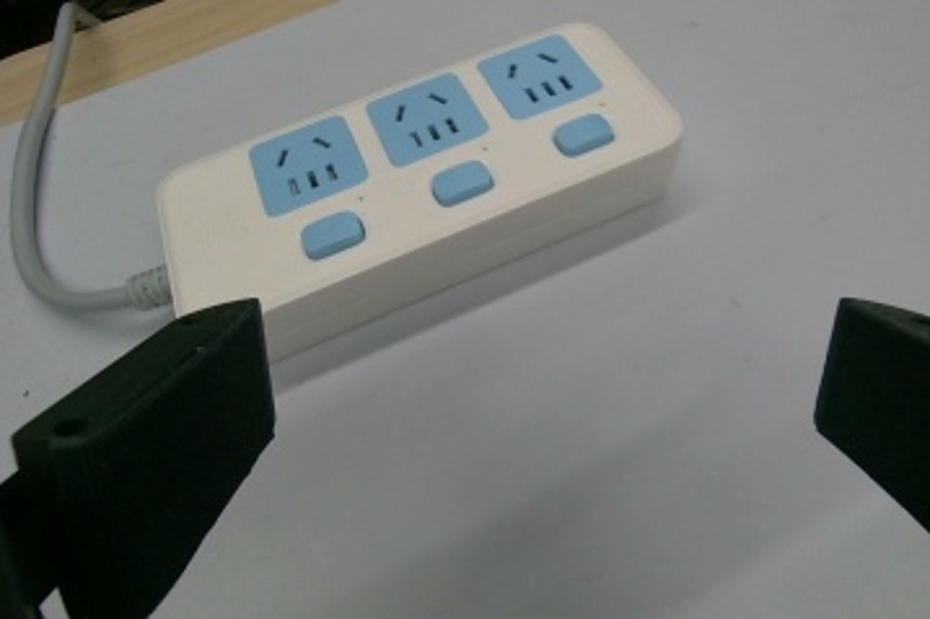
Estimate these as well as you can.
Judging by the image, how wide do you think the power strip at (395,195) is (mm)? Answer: 71 mm
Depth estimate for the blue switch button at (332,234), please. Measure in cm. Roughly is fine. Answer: 16 cm
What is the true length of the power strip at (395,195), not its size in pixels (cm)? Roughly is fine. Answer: 16 cm
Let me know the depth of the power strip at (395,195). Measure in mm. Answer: 173 mm
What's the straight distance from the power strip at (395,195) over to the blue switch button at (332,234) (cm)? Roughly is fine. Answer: 2 cm
